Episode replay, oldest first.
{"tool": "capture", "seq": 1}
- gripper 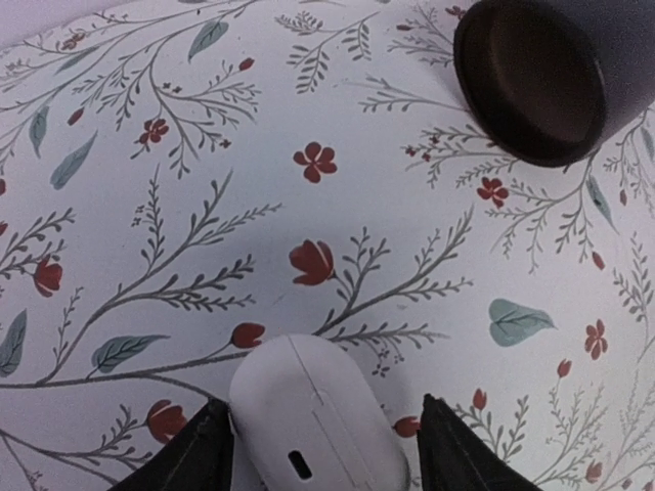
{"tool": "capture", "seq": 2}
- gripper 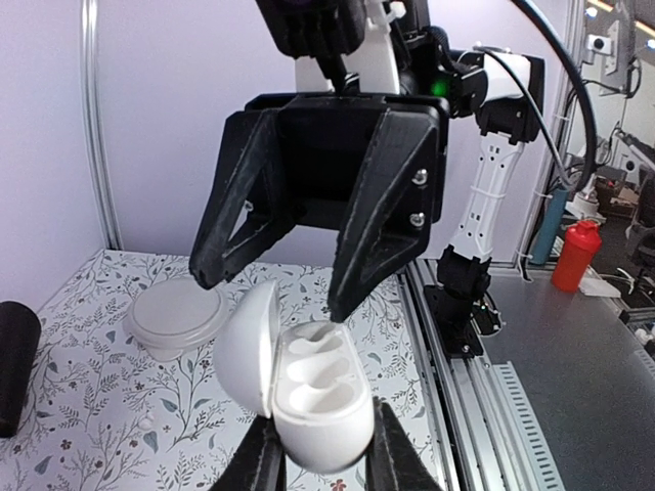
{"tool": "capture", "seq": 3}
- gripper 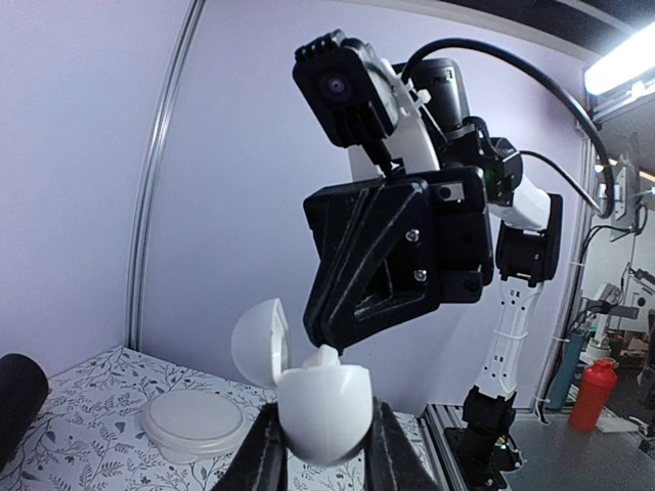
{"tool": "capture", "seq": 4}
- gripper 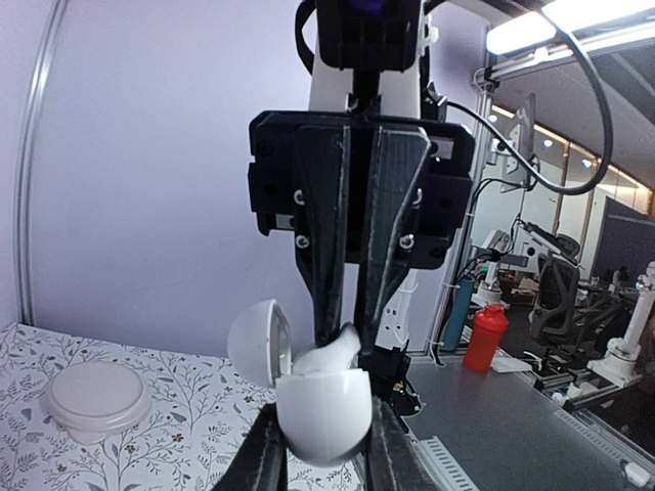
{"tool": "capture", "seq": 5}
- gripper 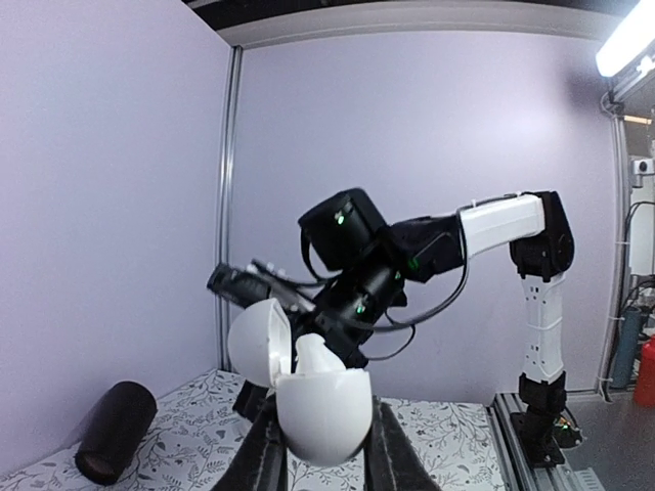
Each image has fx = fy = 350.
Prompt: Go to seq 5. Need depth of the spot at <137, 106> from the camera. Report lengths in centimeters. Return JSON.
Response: {"estimate_cm": 60.7}

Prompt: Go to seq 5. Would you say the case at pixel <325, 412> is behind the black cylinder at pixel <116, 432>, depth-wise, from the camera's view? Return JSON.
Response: {"estimate": false}

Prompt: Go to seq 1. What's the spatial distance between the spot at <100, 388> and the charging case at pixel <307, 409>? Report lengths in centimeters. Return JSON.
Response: {"estimate_cm": 7.5}

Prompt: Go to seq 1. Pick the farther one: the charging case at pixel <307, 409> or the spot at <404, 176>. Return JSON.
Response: {"estimate": "spot at <404, 176>"}

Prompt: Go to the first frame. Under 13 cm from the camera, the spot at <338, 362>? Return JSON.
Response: {"estimate": true}

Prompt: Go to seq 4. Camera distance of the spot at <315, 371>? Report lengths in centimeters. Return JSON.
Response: {"estimate_cm": 7.7}

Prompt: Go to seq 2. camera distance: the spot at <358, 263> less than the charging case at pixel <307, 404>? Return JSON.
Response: {"estimate": false}

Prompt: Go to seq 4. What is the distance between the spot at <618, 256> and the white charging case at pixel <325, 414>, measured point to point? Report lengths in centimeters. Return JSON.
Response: {"estimate_cm": 382.5}

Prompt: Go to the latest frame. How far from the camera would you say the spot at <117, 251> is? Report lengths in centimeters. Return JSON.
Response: {"estimate_cm": 58.7}

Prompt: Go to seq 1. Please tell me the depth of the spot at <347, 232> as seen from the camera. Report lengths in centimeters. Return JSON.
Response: {"estimate_cm": 12.2}

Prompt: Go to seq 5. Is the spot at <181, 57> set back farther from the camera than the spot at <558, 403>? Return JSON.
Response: {"estimate": true}

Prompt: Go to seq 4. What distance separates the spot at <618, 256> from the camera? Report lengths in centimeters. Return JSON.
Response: {"estimate_cm": 257.6}

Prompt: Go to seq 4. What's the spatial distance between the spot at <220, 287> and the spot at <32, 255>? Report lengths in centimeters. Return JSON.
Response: {"estimate_cm": 46.2}

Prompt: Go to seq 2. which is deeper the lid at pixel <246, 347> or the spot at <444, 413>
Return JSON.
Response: {"estimate": "spot at <444, 413>"}

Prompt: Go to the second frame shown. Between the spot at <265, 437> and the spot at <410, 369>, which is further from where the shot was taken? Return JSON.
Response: {"estimate": "spot at <410, 369>"}

